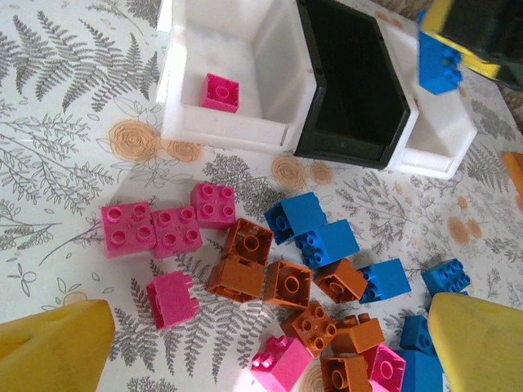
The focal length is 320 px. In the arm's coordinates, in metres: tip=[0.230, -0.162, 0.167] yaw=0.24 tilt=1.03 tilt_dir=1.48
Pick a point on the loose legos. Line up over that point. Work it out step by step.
Loose legos: pixel (286, 282)
Spot straight below the gripper: (163, 343)
Gap right in the image ~ 0.089 m
Gap up in the image ~ 0.047 m
Image right, in the arm's axes = (cos(yaw), sin(yaw)) = (cos(0.24), sin(0.24)) = (0.971, 0.238)
Image up, in the arm's axes = (-sin(yaw), cos(yaw)) = (-0.238, 0.971)
Move = gap right * image right + gap up * image up = 0.089 * (0.971, 0.238) + 0.047 * (-0.238, 0.971) = (0.075, 0.067) m
New position = tip + move = (0.230, -0.162) + (0.075, 0.067) = (0.305, -0.095) m
Distance to move = sqrt(0.075**2 + 0.067**2) = 0.101 m
Lined up before moving (within 0.02 m)? 0.101 >= 0.02, so no
